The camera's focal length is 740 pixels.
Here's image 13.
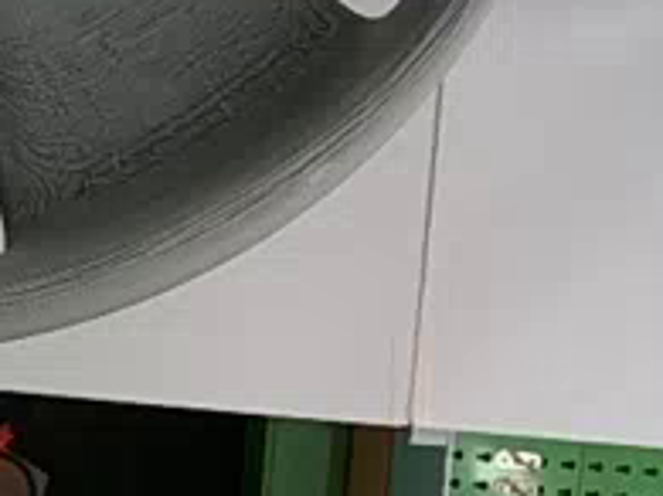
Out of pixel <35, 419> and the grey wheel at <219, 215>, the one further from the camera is pixel <35, 419>.
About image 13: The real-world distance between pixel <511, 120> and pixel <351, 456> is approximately 25 cm.
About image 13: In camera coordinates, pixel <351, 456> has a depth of 50 cm.
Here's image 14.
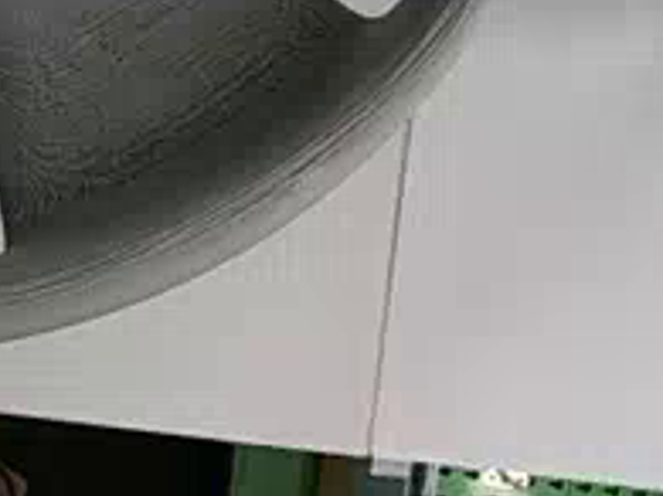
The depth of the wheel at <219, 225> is 13 cm.
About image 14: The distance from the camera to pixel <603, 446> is 38 cm.
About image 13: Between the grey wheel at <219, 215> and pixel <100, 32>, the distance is 5 cm.
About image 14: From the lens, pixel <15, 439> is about 122 cm away.
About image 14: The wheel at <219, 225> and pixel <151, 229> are 1 cm apart.
